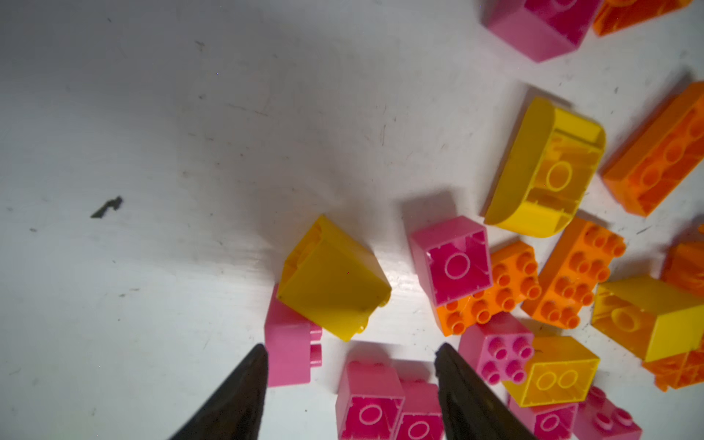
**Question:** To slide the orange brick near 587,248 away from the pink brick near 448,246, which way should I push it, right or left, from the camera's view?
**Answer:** right

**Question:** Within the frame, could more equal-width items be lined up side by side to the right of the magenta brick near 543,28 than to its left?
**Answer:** no

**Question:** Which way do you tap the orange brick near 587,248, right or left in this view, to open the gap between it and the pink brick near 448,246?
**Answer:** right

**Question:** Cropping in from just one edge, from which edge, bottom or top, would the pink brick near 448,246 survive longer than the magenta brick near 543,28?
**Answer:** top

